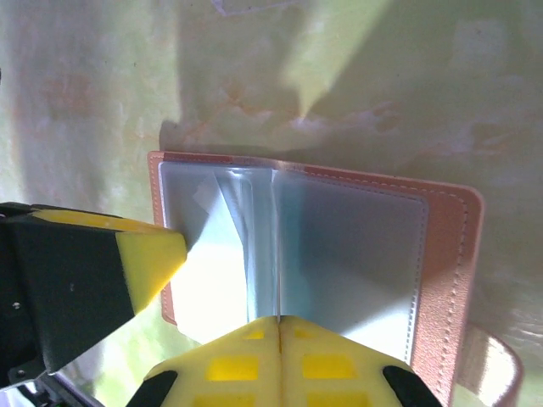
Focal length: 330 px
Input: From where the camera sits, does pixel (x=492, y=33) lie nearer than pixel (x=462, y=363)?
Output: Yes.
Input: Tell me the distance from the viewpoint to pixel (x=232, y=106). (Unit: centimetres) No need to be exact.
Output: 15 centimetres.
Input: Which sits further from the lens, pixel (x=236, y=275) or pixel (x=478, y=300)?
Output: Pixel (x=236, y=275).
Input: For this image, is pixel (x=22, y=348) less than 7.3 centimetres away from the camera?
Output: No.
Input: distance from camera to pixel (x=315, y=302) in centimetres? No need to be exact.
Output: 14 centimetres.
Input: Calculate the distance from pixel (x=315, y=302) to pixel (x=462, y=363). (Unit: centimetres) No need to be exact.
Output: 6 centimetres.
